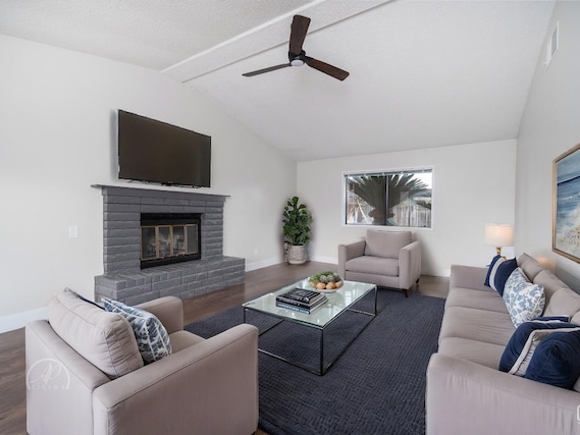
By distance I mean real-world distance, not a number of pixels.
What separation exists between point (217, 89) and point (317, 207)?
3.15 m

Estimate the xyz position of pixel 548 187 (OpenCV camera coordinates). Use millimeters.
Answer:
(2338, -267, 2667)

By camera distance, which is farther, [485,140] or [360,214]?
[360,214]

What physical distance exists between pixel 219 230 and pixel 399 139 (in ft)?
11.1

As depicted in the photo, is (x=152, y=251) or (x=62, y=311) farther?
(x=152, y=251)

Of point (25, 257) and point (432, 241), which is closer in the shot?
point (25, 257)

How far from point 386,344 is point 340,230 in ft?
12.3

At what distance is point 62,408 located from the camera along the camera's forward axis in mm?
1164

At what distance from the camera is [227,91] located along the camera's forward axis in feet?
14.4

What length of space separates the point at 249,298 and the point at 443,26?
361 cm

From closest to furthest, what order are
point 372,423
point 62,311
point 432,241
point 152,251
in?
point 62,311 < point 372,423 < point 152,251 < point 432,241

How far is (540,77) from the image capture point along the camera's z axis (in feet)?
9.63

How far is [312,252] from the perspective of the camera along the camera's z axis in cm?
658

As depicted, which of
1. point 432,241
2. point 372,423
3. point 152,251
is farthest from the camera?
point 432,241

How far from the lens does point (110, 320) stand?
109cm

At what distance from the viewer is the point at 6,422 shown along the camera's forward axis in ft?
5.40

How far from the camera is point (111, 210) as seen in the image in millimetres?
3501

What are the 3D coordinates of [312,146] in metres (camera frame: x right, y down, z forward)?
(0.44, -1.39, 5.77)

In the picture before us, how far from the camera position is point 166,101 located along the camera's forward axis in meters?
4.11

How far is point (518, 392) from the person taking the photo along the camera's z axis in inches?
42.7

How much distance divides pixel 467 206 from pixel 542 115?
7.29 feet

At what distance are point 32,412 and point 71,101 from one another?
9.91 feet

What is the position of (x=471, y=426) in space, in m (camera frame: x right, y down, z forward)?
(0.71, 0.82, 1.15)
